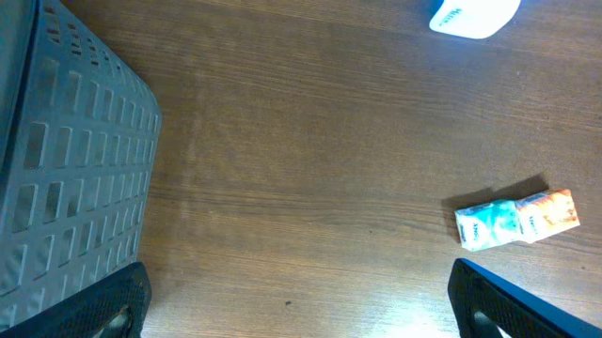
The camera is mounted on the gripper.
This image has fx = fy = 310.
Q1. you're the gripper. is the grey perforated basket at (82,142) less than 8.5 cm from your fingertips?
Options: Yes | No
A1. No

